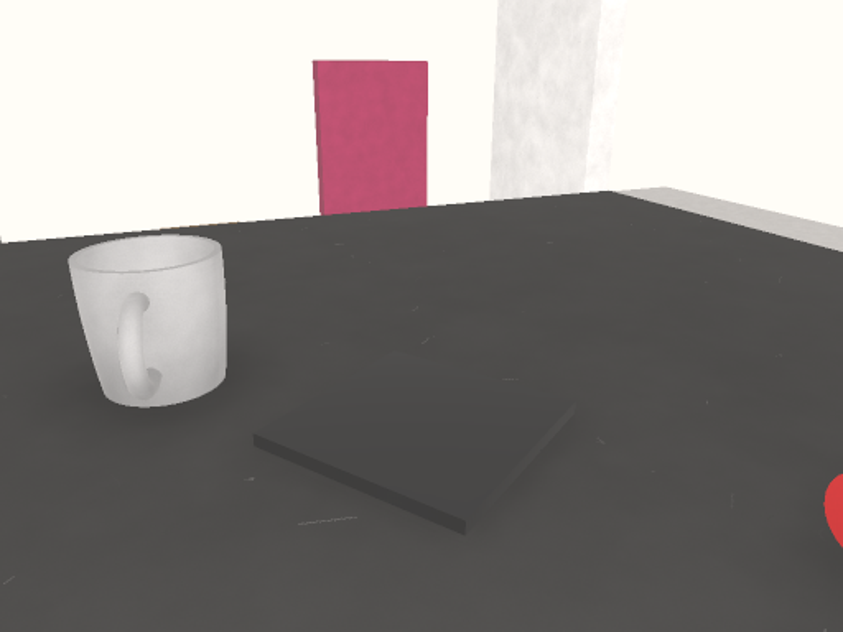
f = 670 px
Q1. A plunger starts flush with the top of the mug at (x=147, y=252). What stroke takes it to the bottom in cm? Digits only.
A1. 6.7

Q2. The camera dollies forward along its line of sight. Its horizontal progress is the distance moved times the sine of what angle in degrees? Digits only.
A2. 69

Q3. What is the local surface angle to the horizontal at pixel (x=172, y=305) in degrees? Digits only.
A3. 89

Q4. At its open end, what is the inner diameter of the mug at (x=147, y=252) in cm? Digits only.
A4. 6.5

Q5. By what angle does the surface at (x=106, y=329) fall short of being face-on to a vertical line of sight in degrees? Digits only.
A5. 87

